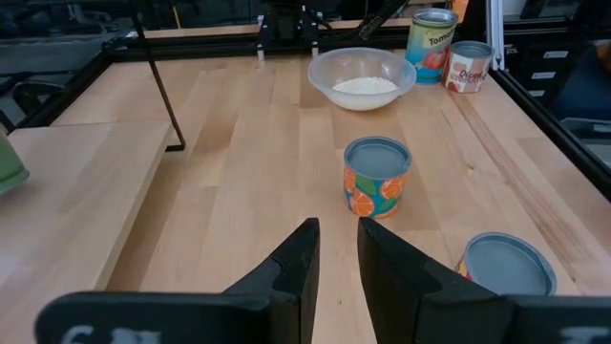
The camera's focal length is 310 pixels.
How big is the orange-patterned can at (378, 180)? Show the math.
Real size ≈ 8.2 cm
Endpoints: (378, 137), (378, 217)
Size in the image = 217 − 137 = 80 px
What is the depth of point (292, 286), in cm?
6.1
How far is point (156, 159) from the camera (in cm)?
33.5
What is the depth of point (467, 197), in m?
0.333
